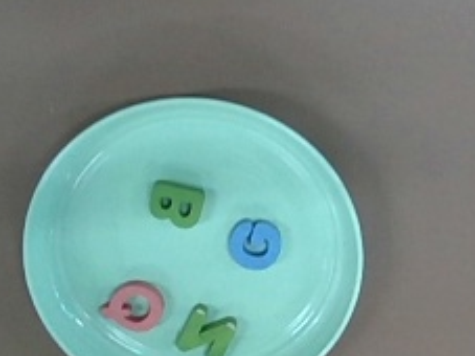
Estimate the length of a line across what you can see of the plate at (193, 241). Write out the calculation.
Real size ≈ 19.7 cm
Edges: (24, 253), (363, 253)
Apparent size = 363 − 24 = 339 px
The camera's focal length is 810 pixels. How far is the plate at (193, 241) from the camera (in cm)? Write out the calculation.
Depth = focal length × real size / apparent size = 810 × 19.7 / 339 = 47.1 cm
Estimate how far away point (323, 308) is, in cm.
50.2
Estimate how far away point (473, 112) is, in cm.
47.9
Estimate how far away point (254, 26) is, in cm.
45.9
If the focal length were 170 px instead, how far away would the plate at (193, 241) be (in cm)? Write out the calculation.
Depth = focal length × real size / apparent size = 170 × 19.7 / 339 = 9.9 cm
